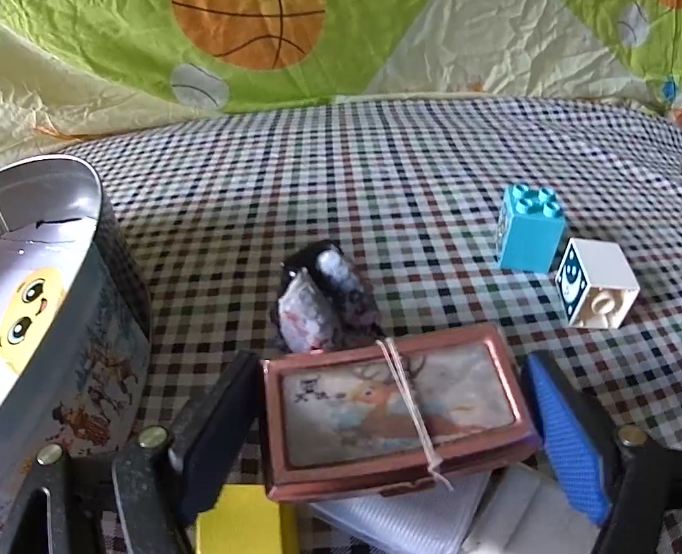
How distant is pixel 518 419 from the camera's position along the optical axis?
9.3cm

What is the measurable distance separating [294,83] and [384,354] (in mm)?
375

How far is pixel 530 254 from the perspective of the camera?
206 mm

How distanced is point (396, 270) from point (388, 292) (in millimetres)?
18

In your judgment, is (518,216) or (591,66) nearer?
(518,216)

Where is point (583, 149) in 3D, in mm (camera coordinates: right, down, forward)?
(245, -129, 335)

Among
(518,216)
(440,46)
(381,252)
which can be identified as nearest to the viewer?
(518,216)

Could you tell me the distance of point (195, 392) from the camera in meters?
0.167

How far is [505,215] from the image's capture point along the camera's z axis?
0.210 metres

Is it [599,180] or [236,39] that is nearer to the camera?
[599,180]

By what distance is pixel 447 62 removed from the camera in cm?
39.7

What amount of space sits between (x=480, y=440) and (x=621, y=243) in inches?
8.77

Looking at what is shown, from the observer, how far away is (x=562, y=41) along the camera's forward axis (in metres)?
0.368

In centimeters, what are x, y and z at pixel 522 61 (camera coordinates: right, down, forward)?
(21.4, -26.0, 39.0)

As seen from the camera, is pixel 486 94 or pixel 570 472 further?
pixel 486 94

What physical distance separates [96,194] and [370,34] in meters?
0.311

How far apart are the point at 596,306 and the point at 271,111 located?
15.16 inches

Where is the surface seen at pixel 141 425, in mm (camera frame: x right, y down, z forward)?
(-91, 67, 154)

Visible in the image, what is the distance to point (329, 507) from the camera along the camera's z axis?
111 mm

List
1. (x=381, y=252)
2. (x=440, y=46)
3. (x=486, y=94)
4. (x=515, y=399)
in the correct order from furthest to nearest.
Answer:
(x=486, y=94)
(x=440, y=46)
(x=381, y=252)
(x=515, y=399)

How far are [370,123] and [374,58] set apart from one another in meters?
0.084

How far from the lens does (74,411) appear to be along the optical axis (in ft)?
0.377

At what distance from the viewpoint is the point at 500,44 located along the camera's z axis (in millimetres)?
377
